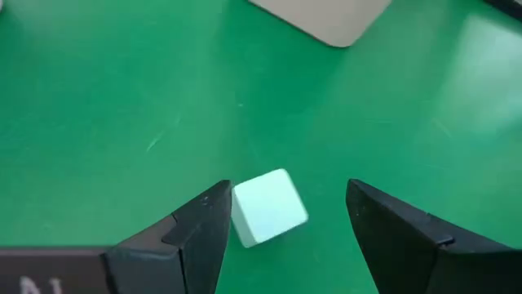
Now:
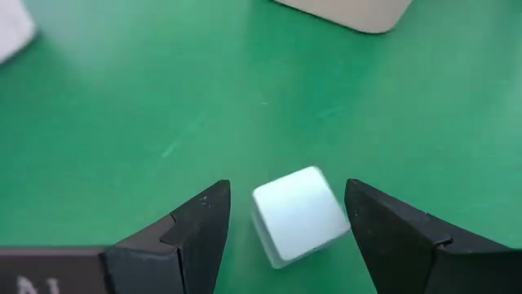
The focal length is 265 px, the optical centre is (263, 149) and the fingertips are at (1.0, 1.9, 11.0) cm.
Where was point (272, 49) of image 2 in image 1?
[246, 52]
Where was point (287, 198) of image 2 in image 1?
[262, 195]
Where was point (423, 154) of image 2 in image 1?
[367, 158]
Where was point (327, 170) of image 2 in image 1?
[291, 169]
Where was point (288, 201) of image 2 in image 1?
[262, 198]
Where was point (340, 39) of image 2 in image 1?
[308, 49]
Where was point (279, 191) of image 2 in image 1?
[255, 189]
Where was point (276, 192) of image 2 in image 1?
[252, 190]
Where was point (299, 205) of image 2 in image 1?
[271, 201]
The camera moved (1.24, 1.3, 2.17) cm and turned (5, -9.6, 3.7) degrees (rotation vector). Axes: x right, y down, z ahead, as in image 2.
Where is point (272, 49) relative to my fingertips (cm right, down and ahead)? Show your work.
Same point in image 1: (246, 52)
Lens distortion: small
Without the rotation = (246, 52) rotated by (-5, 9.6, -3.7) degrees = (285, 77)
Parallax in y = 77 − 49 = 28 px
Pixels from centre = 77 − 149 = -72 px
Depth = (focal length × move down − pixels from centre × move ahead) ÷ parallax = (265 × 1.3 − (-72) × 2.17) ÷ 28 = (344.5 − (-156.24)) ÷ 28 = 500.74 ÷ 28 = 17.9 cm
Right of the camera = (x − centre x) × depth ÷ focal length = (272 − 263) × 17.9 ÷ 265 = 0.6 cm
Down from the camera = (y − centre y) × depth ÷ focal length = (49 − 149) × 17.9 ÷ 265 = -6.8 cm
Offset = (right, down, depth) − fingertips = (0.6, -6.8, 17.9) − (1.0, 1.9, 11.0) = (-0.4, -8.7, 6.9) cm
Would the fingertips close on that exact spot? no
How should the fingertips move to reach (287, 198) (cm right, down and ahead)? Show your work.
Same point in image 1: (262, 195)
Lens distortion: small
Without the rotation = (262, 195) rotated by (-5, 9.6, -3.7) degrees = (311, 219)
Parallax in x = 311 − 287 = 24 px
Pixels from centre = 311 − 263 = 48 px
Depth = (focal length × move right − pixels from centre × move ahead) ÷ parallax = (265 × 1.24 − 48 × 2.17) ÷ 24 = (328.6 − 104.16) ÷ 24 = 224.44 ÷ 24 = 9.4 cm
Right of the camera = (x − centre x) × depth ÷ focal length = (287 − 263) × 9.4 ÷ 265 = 0.9 cm
Down from the camera = (y − centre y) × depth ÷ focal length = (198 − 149) × 9.4 ÷ 265 = 1.7 cm
Offset = (right, down, depth) − fingertips = (0.9, 1.7, 9.4) − (1.0, 1.9, 11.0) = (-0.1, -0.2, -1.6) cm
Would the fingertips close on that exact spot? yes
